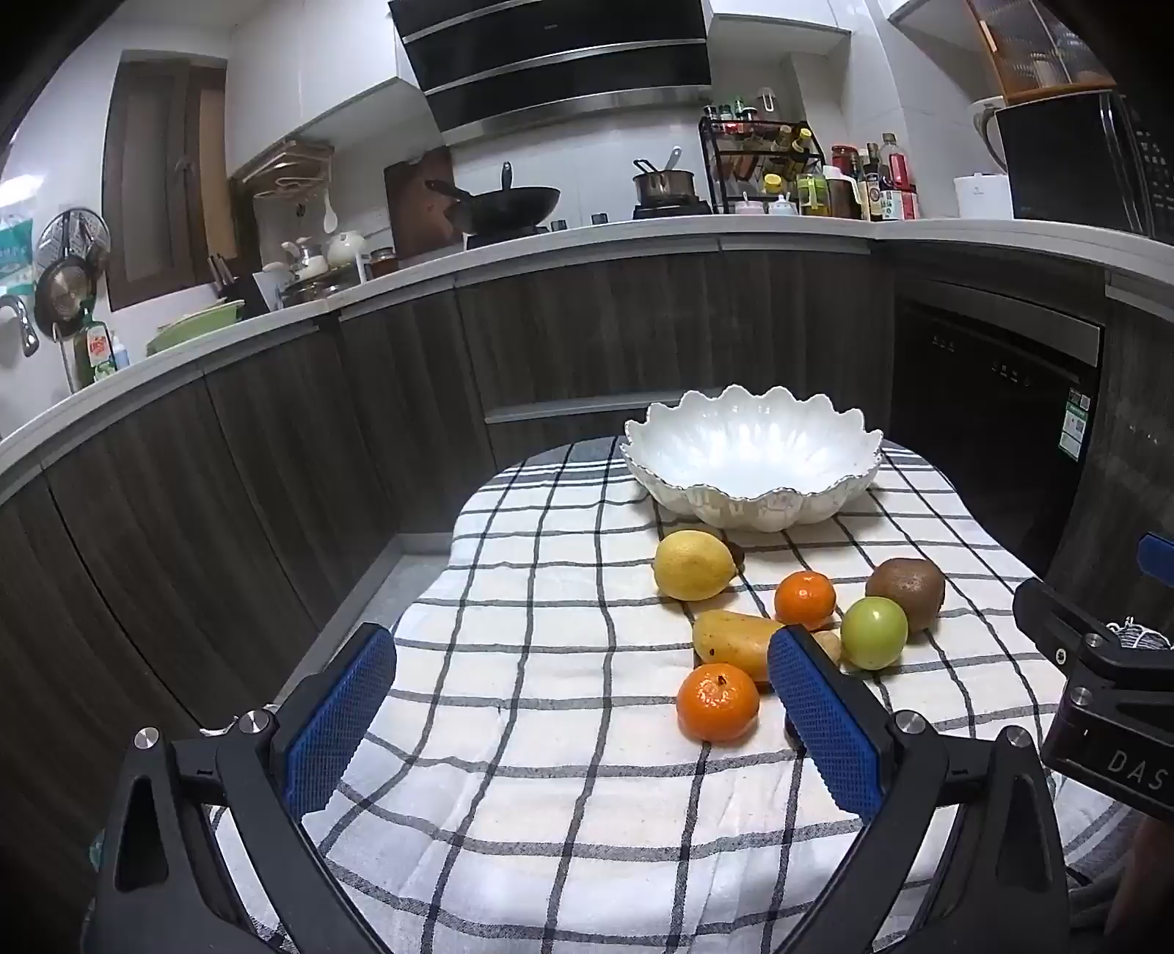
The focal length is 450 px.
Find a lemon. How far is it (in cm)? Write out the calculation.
Position in the image: (695, 564)
Edges: (655, 578), (729, 551)
Size in the image = √((729 - 655)² + (578 - 551)²) = 79 px
True size ≈ 5.9 cm
Depth = focal length · true size / size in the image = 450 · 5.9 / 79 = 33.6 cm
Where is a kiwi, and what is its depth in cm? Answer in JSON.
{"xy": [915, 584], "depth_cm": 24.5}
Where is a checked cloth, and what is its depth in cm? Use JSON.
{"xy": [523, 796], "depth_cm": 21.4}
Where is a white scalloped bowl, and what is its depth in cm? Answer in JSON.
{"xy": [735, 459], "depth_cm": 53.6}
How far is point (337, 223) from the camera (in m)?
1.282
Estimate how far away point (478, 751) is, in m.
0.245
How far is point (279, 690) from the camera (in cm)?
77.1
